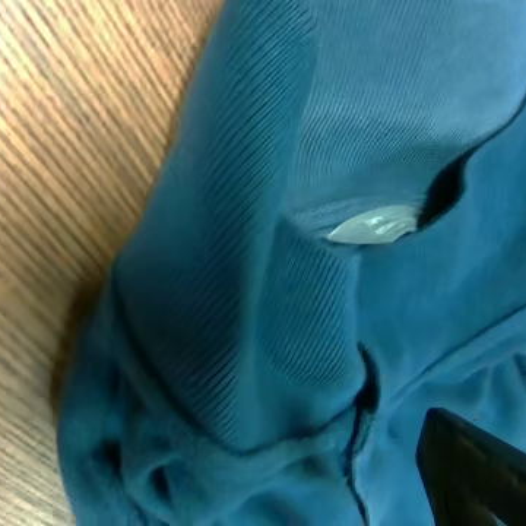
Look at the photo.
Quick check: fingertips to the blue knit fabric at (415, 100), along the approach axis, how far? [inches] 3.2 inches
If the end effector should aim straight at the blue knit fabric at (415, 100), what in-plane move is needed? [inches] 2.7 inches right / 2.1 inches up
